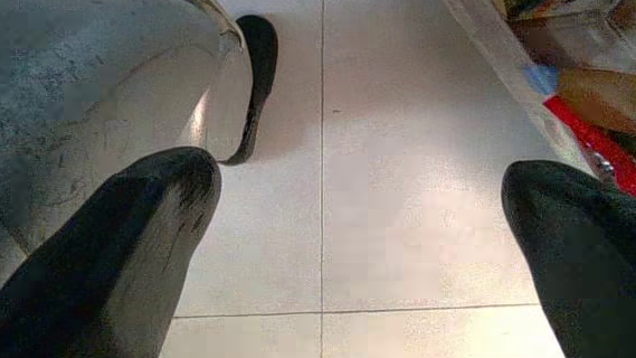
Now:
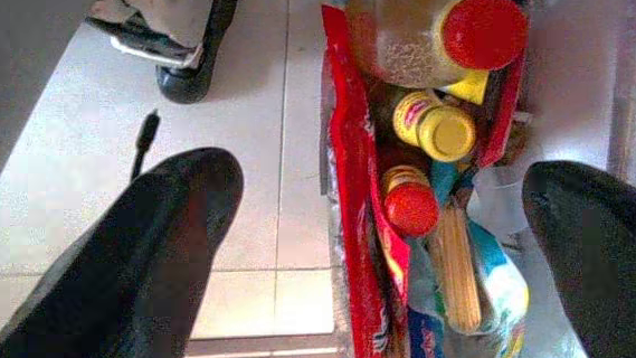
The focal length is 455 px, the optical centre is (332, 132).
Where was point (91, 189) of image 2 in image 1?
hidden
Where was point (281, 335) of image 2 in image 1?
out of view
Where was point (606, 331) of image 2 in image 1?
on the gripper
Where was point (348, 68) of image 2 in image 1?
moved
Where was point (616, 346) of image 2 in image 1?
on the gripper
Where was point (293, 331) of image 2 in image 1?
out of view
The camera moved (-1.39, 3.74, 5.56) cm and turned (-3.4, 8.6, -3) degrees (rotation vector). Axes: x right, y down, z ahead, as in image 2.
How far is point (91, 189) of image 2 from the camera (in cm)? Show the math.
Match in image 1: hidden, so can't triangulate
Estimated depth ≈ 61.1 cm
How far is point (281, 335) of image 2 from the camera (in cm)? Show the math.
Match in image 1: out of view, so can't triangulate
Estimated depth ≈ 73.9 cm
